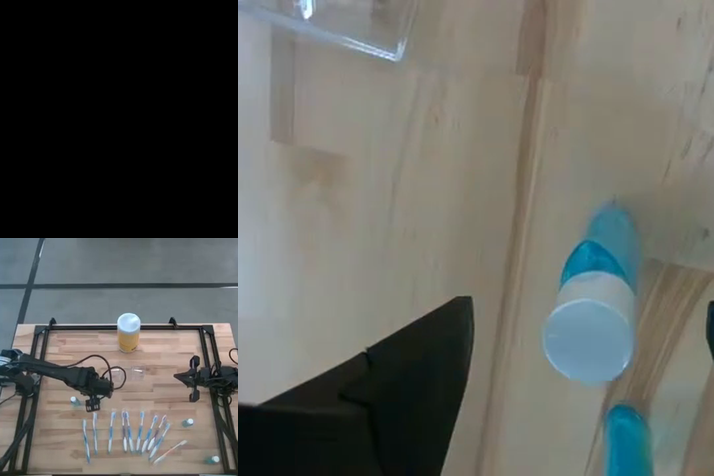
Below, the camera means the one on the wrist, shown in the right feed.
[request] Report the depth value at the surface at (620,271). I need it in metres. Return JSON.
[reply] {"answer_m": 0.119}
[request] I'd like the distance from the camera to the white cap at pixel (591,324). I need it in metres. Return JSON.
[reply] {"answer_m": 0.098}
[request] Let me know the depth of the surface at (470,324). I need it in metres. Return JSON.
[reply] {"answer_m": 0.107}
